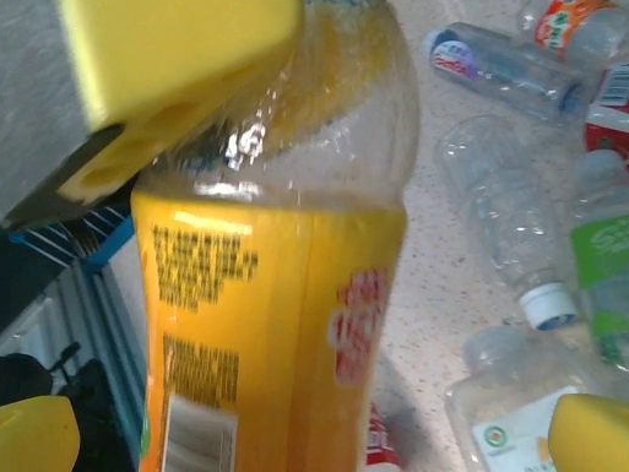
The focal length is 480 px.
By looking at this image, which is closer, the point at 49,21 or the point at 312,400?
the point at 49,21

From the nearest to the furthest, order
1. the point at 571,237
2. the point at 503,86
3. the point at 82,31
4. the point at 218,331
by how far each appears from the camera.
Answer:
the point at 82,31, the point at 218,331, the point at 571,237, the point at 503,86

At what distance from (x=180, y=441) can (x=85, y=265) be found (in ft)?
2.241

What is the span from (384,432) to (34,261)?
1.921ft

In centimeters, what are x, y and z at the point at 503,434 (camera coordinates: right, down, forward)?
(10.4, 10.9, 26.2)

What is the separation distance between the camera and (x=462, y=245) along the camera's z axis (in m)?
0.398

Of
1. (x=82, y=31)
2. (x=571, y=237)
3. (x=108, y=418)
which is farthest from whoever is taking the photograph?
(x=108, y=418)

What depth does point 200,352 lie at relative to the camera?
0.308ft

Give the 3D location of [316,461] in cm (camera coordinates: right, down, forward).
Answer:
(0.1, 4.7, 10.0)

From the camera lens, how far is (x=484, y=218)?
0.344m

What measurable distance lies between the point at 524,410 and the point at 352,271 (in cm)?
22.1

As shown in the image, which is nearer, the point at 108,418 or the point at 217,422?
the point at 217,422

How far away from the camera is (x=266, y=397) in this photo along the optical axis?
9.3 cm

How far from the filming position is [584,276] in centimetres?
28.5

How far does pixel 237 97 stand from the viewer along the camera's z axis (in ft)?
0.296

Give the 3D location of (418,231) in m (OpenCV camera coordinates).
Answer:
(0.092, -0.004, 0.427)

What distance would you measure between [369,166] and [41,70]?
58mm

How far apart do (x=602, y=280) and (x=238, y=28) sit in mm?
273

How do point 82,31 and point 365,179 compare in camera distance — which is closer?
point 82,31

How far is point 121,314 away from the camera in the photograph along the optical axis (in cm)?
58.6

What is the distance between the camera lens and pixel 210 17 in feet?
0.243

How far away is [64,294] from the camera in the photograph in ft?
2.224
